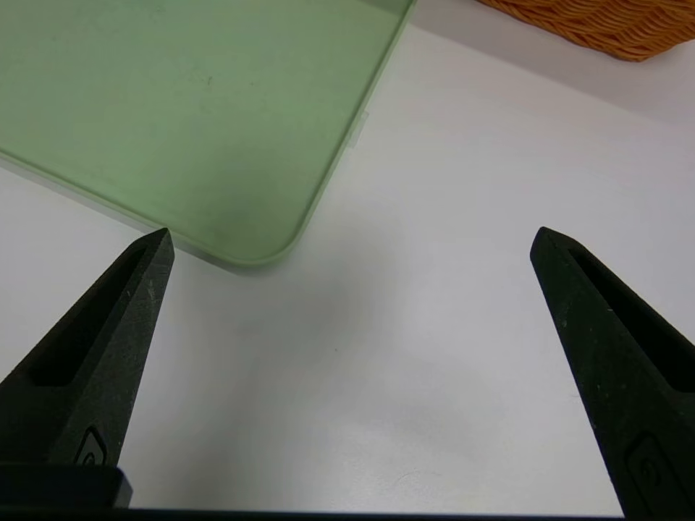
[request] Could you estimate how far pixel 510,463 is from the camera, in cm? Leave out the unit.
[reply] 27.4
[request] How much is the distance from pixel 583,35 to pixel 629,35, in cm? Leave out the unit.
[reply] 3.0
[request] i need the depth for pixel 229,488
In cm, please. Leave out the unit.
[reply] 25.2
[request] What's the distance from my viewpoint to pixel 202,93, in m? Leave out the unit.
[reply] 0.316
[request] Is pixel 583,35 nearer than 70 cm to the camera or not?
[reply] yes
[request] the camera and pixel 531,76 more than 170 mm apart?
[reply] yes
